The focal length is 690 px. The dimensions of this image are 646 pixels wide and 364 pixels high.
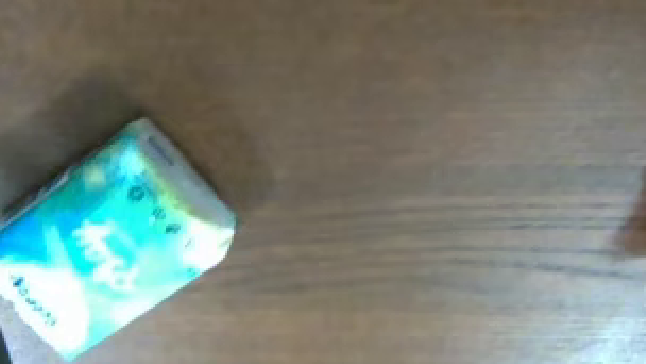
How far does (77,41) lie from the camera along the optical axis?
231 mm

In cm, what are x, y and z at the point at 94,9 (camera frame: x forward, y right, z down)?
(22.6, -7.5, -5.7)

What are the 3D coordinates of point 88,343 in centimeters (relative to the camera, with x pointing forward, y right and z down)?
(25.2, -8.2, 5.6)

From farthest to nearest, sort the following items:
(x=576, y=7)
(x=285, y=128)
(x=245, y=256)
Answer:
(x=245, y=256) → (x=285, y=128) → (x=576, y=7)

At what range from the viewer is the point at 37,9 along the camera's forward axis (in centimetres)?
22.7

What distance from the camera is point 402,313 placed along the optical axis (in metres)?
0.271

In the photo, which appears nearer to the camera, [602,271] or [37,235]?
[37,235]

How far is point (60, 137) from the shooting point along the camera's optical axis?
0.806ft

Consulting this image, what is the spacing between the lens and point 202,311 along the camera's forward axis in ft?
0.898

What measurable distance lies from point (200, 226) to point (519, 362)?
0.139 meters

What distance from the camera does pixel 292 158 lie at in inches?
9.66

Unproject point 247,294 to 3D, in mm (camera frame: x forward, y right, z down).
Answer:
(270, -28, 42)

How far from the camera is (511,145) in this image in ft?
0.786

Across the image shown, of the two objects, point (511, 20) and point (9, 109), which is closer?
point (511, 20)

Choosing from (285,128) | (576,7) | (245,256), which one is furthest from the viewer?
(245,256)

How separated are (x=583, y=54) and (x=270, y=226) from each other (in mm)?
126

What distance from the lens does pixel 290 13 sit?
22.3 centimetres

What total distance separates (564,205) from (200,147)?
0.132m

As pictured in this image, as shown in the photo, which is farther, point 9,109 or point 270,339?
point 270,339

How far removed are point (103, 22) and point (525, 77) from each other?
14.3 cm

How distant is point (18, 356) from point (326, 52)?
6.88 inches

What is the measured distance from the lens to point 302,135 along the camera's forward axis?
0.792 ft

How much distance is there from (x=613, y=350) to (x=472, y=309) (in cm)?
6.0
